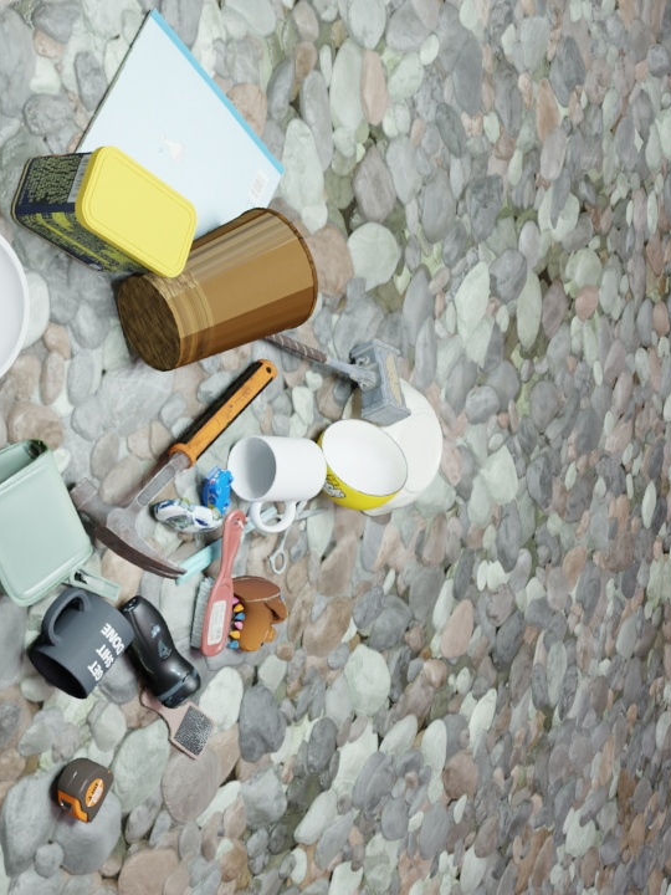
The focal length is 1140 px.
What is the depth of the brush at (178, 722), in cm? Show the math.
Opposite edges: (142, 691), (202, 751)
Real size parallel to the image plane ≈ 9.5 cm
Apparent size = √((202 - 142)² + (751 - 691)²) = 85 px
Distance from the camera = focal length × real size / apparent size = 1140 × 9.5 / 85 = 127.4 cm
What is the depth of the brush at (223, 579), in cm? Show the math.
Opposite edges: (230, 511), (209, 657)
Real size parallel to the image plane ≈ 16.3 cm
Apparent size = √((230 - 209)² + (657 - 511)²) = 148 px
Distance from the camera = focal length × real size / apparent size = 1140 × 16.3 / 148 = 125.6 cm
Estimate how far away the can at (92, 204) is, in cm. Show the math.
Opposite edges: (27, 162), (187, 258)
Real size parallel to the image plane ≈ 17.2 cm
Apparent size = √((187 - 27)² + (258 - 162)²) = 187 px
Distance from the camera = focal length × real size / apparent size = 1140 × 17.2 / 187 = 104.9 cm
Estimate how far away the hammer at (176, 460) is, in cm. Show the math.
Opposite edges: (75, 508), (276, 370)
Real size parallel to the image plane ≈ 25.8 cm
Apparent size = √((276 - 75)² + (508 - 370)²) = 244 px
Distance from the camera = focal length × real size / apparent size = 1140 × 25.8 / 244 = 120.5 cm
